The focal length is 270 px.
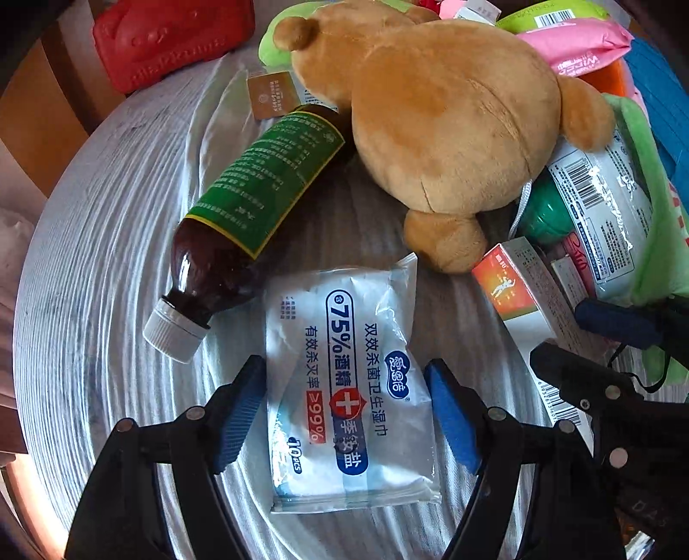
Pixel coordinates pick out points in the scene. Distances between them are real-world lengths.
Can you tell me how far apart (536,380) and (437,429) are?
6.2cm

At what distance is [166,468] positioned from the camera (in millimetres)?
94

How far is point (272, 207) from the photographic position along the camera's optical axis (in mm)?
105

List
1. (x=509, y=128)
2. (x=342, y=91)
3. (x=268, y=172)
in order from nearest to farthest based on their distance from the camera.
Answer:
(x=509, y=128) < (x=268, y=172) < (x=342, y=91)

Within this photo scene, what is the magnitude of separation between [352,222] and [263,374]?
0.093 meters

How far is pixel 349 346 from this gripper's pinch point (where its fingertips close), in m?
0.028

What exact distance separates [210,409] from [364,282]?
0.080m

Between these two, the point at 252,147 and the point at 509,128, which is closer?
the point at 509,128

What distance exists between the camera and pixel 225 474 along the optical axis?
9.6 centimetres

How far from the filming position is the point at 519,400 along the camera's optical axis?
10.9 cm

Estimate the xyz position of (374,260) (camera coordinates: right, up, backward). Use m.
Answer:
(0.016, 0.016, -0.138)

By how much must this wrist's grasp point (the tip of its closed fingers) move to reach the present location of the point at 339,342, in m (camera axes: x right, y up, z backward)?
(-0.002, 0.014, 0.025)

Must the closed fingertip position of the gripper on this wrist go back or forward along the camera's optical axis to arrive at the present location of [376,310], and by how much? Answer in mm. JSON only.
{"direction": "back", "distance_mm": 20}

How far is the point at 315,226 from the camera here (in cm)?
14.6

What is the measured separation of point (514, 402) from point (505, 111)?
0.442ft

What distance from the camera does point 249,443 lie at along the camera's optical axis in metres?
0.101

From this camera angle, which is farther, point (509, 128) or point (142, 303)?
point (142, 303)

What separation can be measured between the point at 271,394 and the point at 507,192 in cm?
13.2

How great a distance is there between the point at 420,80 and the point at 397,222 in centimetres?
8.3

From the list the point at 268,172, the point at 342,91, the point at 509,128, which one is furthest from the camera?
the point at 342,91

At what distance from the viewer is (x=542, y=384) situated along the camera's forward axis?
0.343 ft

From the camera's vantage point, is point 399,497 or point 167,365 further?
point 167,365

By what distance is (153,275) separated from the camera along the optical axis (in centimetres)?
13.5

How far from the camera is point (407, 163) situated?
97mm

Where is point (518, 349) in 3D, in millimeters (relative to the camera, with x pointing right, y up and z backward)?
(95, -32, -120)

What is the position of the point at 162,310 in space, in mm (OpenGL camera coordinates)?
(-72, -8, -87)

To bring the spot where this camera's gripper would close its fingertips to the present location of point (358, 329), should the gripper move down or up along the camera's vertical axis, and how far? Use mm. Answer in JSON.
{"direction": "up", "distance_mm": 19}
